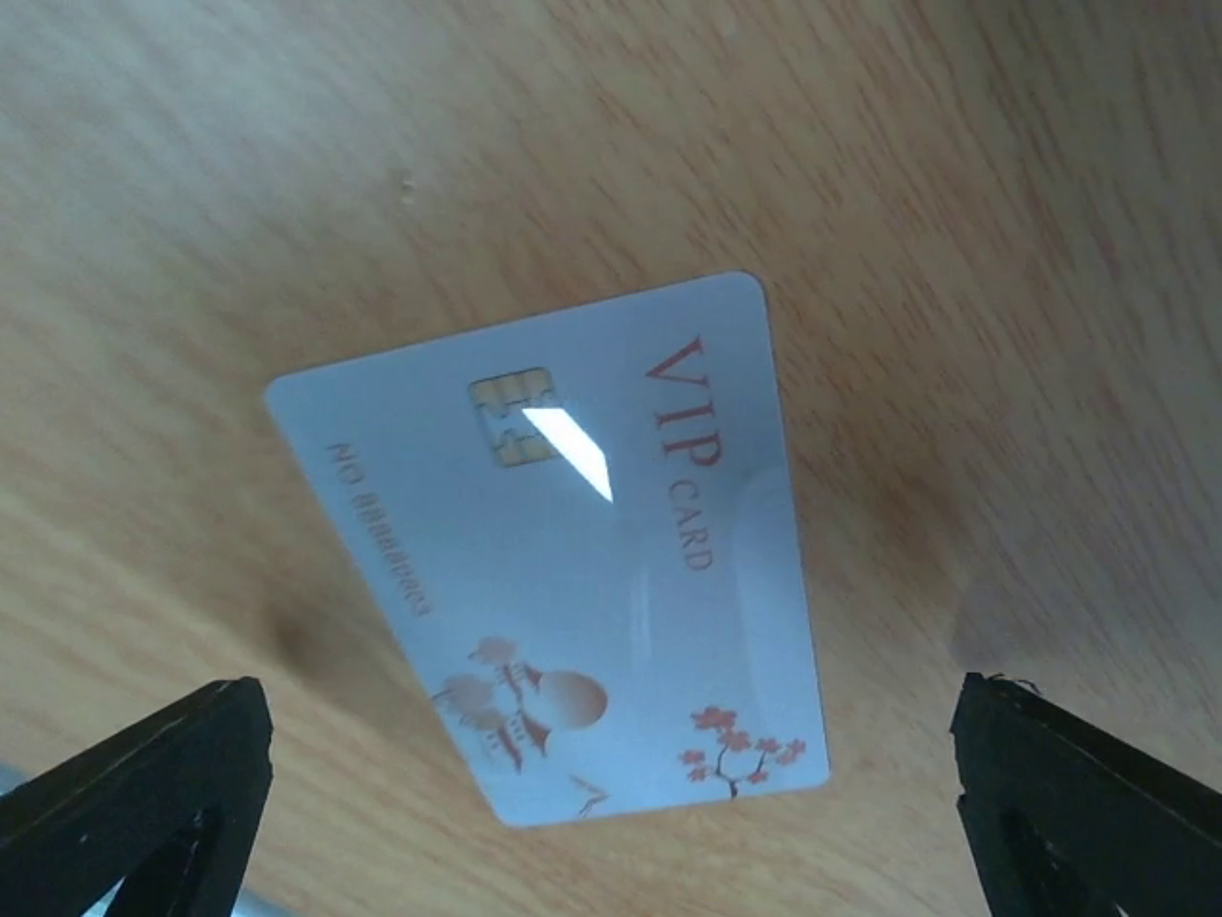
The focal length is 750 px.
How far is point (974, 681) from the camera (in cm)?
9.0
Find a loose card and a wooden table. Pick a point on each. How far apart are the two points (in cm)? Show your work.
Loose card: pixel (554, 554), depth ≈ 9.2 cm
Wooden table: pixel (955, 172), depth ≈ 6.8 cm
Difference in the image plane ≈ 5.4 cm
Depth difference = 9.2 − 6.8 = 2.4 cm
Straight-line distance = √(difference in the image plane² + depth difference²) = √(5.4² + 2.4²) = 5.9 cm
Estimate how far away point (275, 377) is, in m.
0.079
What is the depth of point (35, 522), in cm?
9.0
